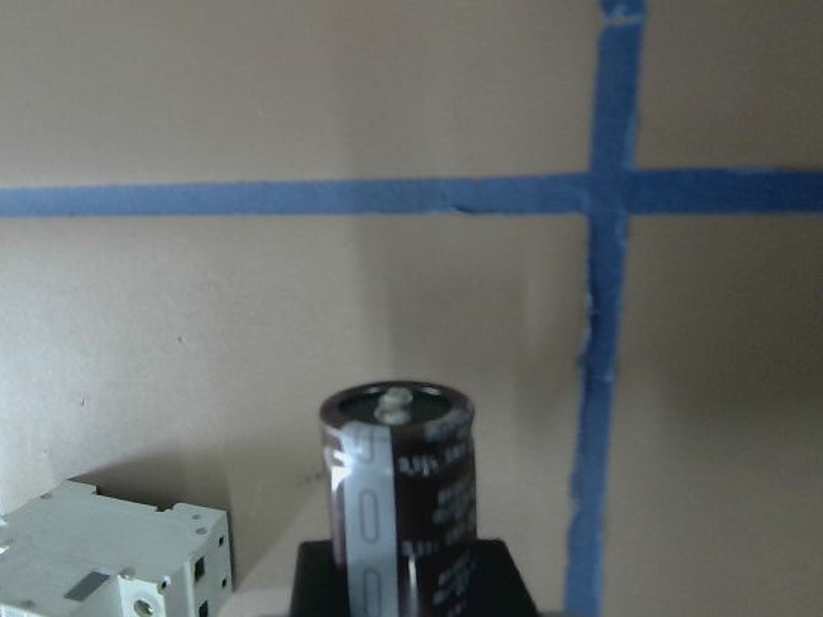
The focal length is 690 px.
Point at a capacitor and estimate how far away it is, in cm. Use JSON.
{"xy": [397, 437], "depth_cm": 12.0}
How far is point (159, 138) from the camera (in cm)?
21.3
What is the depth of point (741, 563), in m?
0.188
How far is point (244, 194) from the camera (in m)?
0.208
